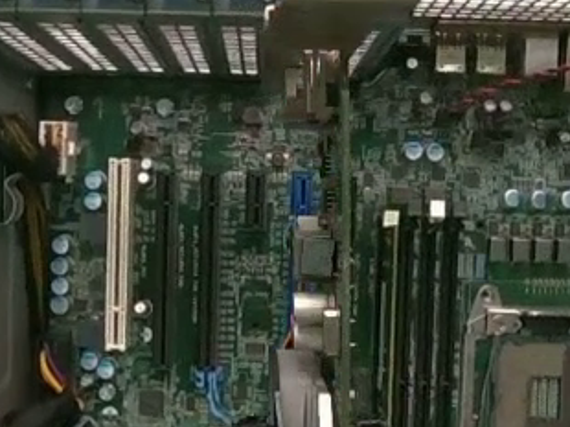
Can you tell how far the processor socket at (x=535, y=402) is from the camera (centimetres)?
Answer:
33.5
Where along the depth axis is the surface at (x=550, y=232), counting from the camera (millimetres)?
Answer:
337
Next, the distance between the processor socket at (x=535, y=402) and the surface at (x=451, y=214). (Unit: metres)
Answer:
0.098
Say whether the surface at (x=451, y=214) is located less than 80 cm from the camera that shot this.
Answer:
Yes
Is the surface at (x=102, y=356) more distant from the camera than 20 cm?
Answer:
Yes
